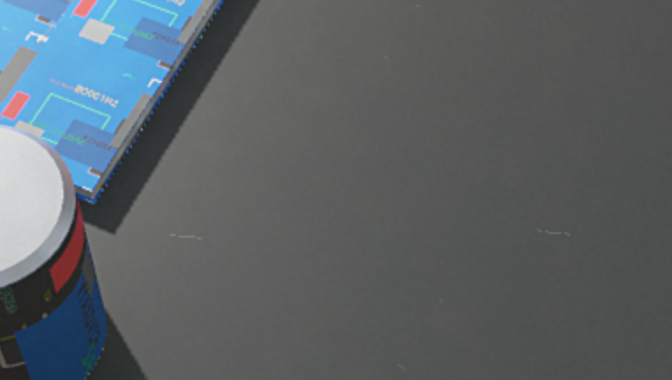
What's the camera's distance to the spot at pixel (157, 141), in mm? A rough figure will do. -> approximately 689 mm
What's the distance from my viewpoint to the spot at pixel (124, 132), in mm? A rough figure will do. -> approximately 677 mm
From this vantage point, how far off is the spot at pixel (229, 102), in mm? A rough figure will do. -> approximately 701 mm
